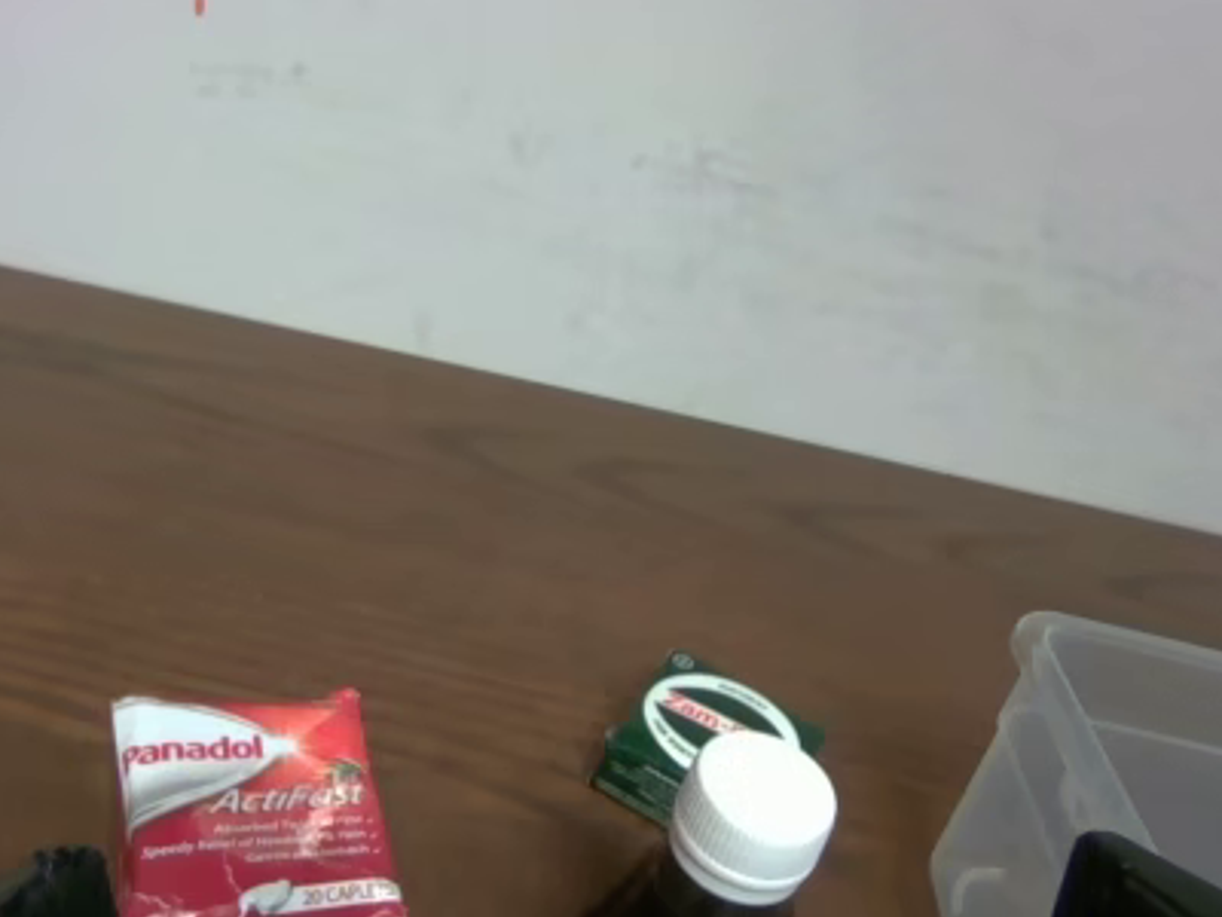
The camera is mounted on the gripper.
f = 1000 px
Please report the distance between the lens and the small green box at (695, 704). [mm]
348
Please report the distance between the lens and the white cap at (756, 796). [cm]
19.5
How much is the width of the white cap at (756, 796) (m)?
0.029
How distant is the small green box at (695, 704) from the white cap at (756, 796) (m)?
0.154
